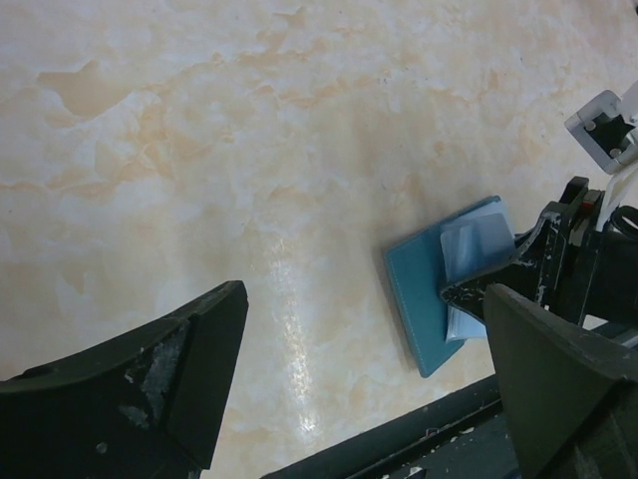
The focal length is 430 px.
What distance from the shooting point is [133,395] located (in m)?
0.082

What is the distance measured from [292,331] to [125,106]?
170 mm

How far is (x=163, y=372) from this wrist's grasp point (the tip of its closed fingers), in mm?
73

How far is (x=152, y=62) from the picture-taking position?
0.869 feet

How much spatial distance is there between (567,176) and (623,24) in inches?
11.09

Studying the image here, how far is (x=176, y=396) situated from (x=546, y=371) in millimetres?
83

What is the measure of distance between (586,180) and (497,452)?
0.252 metres

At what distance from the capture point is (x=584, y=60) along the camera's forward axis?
496 millimetres

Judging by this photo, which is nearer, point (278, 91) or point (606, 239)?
point (606, 239)

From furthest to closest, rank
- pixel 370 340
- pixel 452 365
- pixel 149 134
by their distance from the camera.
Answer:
pixel 452 365 > pixel 370 340 > pixel 149 134

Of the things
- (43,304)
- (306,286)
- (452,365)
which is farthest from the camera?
(452,365)

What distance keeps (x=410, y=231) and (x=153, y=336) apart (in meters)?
0.273

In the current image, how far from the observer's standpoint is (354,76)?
1.091 ft

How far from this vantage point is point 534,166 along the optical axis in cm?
43.0

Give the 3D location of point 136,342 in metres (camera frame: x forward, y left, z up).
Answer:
(0.096, 0.039, -0.022)

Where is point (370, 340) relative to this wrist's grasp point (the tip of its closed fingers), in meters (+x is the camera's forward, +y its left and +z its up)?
(0.172, -0.024, -0.056)

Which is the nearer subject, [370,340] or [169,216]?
[169,216]

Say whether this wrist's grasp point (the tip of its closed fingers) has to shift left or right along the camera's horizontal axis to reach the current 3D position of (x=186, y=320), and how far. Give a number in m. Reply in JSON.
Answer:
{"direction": "left", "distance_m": 0.047}

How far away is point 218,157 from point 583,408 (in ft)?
0.809

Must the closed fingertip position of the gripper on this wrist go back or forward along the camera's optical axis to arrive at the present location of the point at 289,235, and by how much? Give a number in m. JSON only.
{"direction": "forward", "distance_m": 0.149}

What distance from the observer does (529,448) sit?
10.2 centimetres

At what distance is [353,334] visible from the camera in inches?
12.36

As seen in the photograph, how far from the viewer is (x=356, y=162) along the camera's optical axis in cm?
32.7

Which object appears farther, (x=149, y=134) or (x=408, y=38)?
(x=408, y=38)

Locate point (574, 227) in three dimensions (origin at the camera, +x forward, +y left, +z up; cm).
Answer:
(23.8, -15.0, 0.7)

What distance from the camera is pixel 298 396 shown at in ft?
0.956

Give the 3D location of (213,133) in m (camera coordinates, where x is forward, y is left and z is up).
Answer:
(0.279, 0.065, 0.067)
